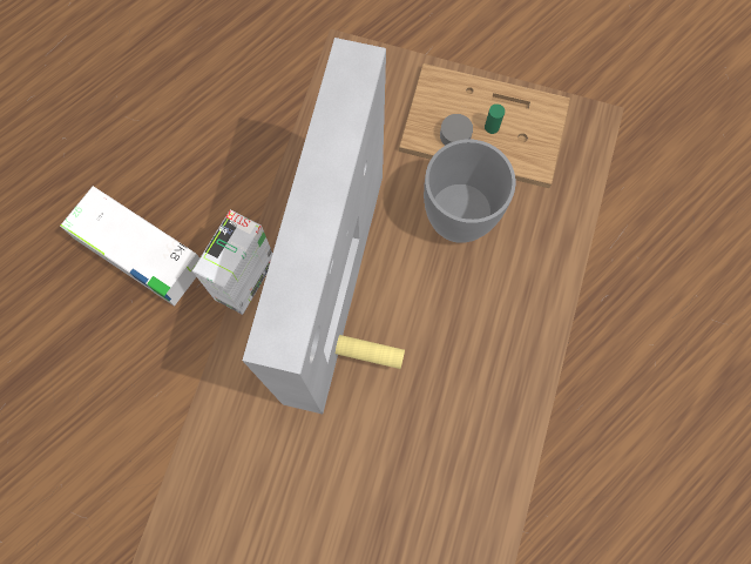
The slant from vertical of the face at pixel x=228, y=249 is 90 degrees.
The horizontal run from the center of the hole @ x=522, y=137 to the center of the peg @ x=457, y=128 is 5.4cm.
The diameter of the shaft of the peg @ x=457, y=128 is 2.5cm.
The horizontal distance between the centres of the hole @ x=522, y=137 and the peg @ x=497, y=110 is 2.6cm.
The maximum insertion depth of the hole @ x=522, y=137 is 0.4cm.
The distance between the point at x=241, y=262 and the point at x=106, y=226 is 12.4cm.
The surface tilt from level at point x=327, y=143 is 0 degrees.
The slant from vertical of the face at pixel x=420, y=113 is 90 degrees.
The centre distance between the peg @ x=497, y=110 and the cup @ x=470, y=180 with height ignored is 7.8cm.
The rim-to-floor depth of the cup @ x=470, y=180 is 6.0cm.
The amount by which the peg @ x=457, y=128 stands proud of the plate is 1.2cm.
